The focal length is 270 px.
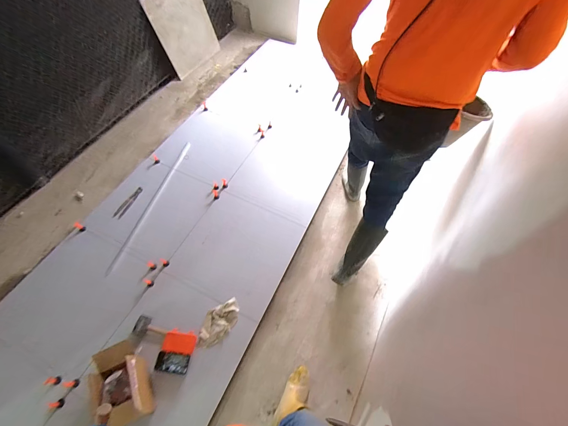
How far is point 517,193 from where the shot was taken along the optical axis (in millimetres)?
718

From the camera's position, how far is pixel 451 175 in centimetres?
129.8

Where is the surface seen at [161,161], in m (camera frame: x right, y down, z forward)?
(-0.826, -0.349, 1.823)

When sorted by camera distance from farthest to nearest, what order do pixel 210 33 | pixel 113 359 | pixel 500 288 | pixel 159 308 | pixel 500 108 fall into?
1. pixel 210 33
2. pixel 159 308
3. pixel 113 359
4. pixel 500 108
5. pixel 500 288

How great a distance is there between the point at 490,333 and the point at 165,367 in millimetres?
1218

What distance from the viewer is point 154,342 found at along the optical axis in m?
1.235

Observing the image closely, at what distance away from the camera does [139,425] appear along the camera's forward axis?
43.06 inches

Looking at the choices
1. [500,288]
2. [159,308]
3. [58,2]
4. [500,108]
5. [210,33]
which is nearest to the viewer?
[500,288]

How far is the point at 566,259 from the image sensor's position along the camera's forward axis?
48.8 centimetres

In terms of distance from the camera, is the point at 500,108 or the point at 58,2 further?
the point at 58,2

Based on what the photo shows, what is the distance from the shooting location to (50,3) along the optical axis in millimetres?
1545

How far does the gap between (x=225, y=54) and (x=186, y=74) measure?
43.4 cm

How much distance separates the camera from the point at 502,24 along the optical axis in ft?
2.091

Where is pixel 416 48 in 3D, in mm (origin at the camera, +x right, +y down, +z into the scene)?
(358, -447, 733)

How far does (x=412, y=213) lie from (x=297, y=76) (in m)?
1.561

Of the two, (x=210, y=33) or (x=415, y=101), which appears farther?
(x=210, y=33)

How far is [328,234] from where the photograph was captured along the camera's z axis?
1644 millimetres

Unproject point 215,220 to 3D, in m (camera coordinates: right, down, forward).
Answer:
(-0.418, 0.048, 1.649)

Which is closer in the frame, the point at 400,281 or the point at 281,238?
the point at 400,281

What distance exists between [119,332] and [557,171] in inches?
66.70

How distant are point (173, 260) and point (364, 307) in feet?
3.481

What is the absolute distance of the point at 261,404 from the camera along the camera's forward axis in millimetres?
1189

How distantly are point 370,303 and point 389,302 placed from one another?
0.305 feet
